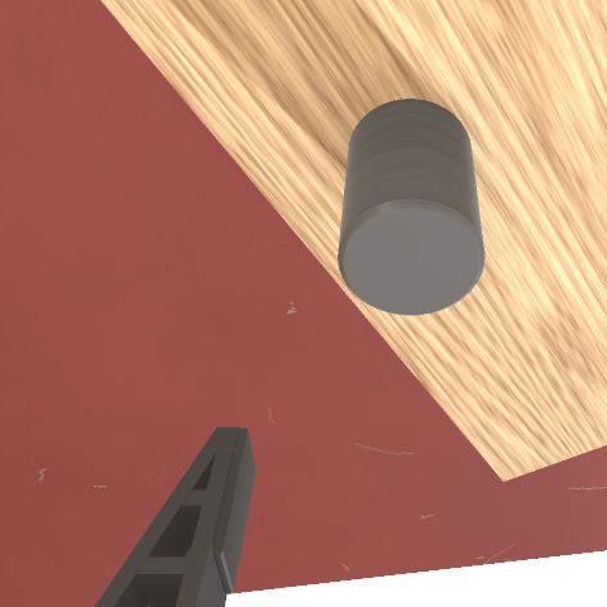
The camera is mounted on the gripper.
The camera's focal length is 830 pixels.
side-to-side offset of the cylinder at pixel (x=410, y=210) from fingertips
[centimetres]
1 centimetre left or so.

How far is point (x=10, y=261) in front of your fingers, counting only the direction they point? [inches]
Around 3 inches forward.

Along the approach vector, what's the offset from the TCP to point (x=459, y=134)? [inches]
Point (x=459, y=134): 3 inches.

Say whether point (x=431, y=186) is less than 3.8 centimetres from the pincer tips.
no

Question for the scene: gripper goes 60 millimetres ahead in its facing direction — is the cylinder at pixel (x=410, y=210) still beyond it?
no

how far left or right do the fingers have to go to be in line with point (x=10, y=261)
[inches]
For point (x=10, y=261): 4 inches left.

